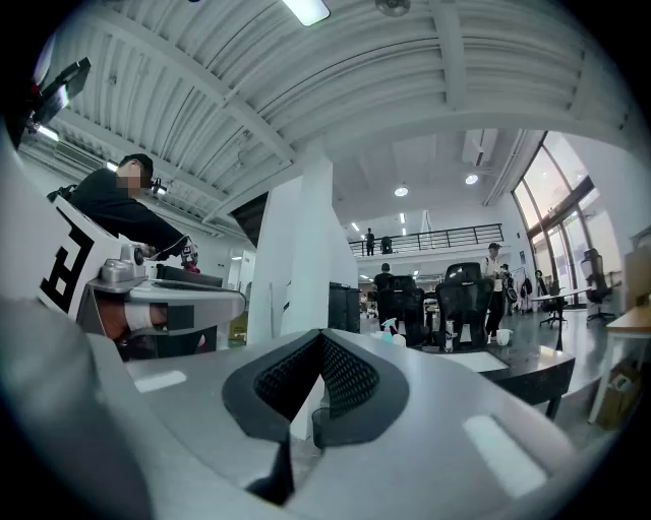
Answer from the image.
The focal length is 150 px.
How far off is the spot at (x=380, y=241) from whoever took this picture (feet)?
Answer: ~22.3 feet
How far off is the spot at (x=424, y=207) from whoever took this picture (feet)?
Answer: ~19.5 feet
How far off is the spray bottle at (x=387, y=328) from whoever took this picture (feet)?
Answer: ~2.5 feet
